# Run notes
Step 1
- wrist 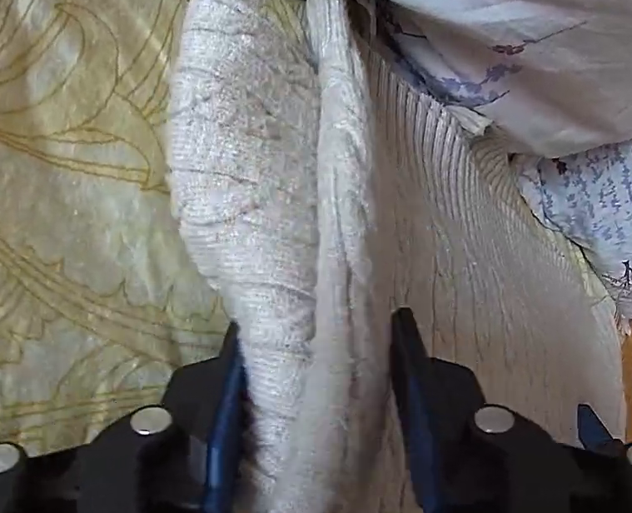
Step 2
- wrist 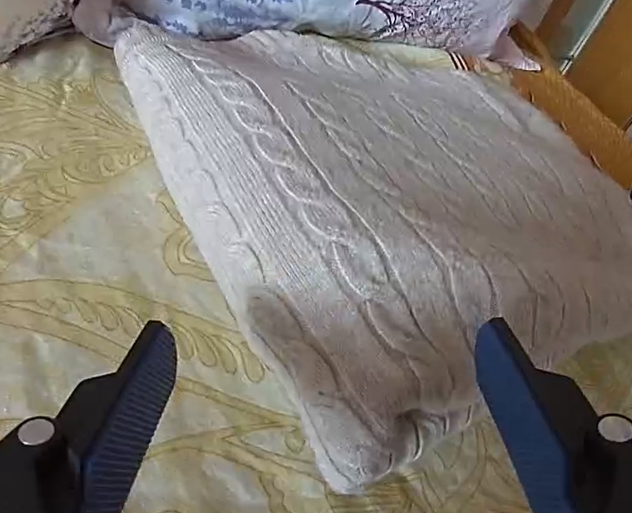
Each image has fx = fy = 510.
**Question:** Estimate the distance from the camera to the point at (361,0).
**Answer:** 13.1 inches.

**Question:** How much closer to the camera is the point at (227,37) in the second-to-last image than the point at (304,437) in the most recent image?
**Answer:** 1.7 inches.

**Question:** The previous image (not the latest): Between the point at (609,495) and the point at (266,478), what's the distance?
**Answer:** 2.5 inches.

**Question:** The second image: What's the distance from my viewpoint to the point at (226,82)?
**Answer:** 8.1 inches.

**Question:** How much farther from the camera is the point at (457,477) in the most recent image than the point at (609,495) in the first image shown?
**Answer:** 4.2 inches.

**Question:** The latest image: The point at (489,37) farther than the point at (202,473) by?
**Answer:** 11.0 inches.

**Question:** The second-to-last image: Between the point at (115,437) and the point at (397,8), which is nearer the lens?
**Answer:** The point at (115,437).

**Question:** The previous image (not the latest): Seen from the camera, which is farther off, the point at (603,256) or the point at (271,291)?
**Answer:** The point at (603,256).

